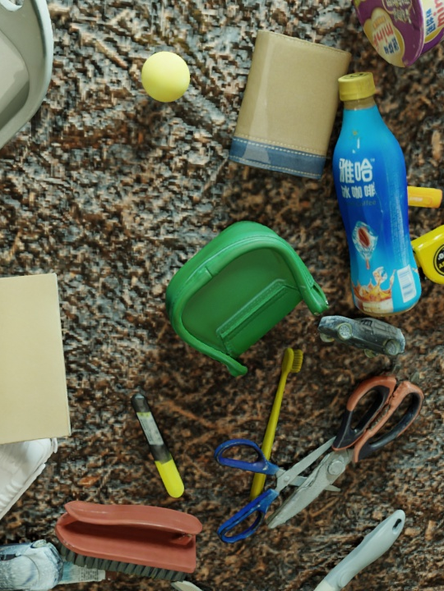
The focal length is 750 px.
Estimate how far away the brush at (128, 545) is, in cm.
77.2
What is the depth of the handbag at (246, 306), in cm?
69.7
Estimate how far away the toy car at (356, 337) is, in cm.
74.7
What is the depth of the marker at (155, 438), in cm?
76.9
